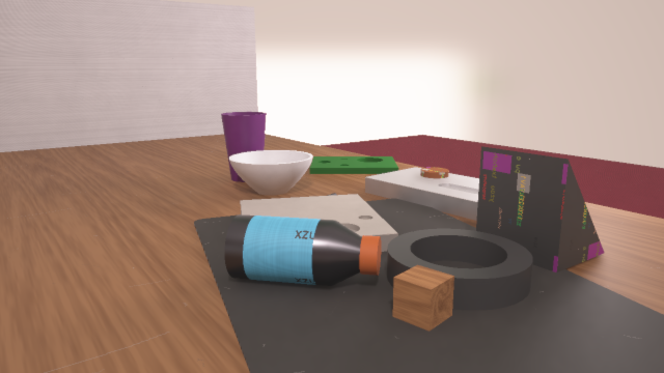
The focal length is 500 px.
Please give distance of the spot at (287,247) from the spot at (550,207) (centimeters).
22

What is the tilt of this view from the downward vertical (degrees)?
77

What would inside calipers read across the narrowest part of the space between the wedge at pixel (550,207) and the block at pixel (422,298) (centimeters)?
13

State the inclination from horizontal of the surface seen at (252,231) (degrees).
41

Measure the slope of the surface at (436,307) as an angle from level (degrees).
90

